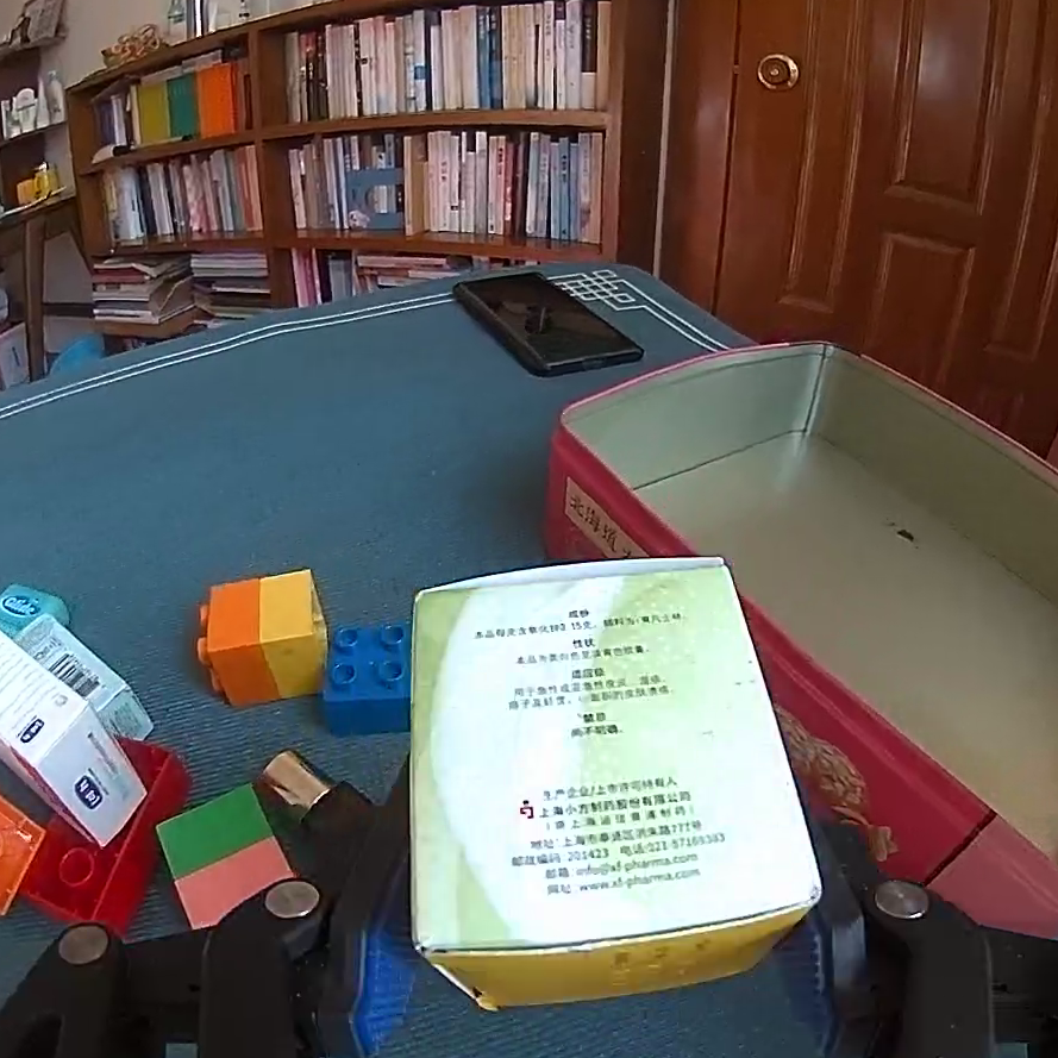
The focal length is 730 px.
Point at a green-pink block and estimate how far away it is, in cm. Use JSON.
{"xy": [221, 843], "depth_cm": 16.5}
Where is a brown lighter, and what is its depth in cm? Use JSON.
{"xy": [299, 784], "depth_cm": 19.8}
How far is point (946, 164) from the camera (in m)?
1.02
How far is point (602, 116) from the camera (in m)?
1.03
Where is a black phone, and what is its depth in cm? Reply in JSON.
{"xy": [549, 323], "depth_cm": 47.2}
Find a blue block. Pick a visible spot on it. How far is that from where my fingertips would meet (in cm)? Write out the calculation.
Where the fingertips would meet: at (587, 764), depth ≈ 13.1 cm
Blue block: at (370, 677), depth ≈ 22.7 cm
Forward = object depth - fingertip depth = 22.7 - 13.1 = 9.6 cm
Right of the fingertips ≈ -7.0 cm
Down from the fingertips ≈ -0.1 cm
Distance = √(forward² + right² + down²) = √(9.6² + (-7.0)² + (-0.1)²) = 11.9 cm
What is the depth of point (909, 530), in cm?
31.8
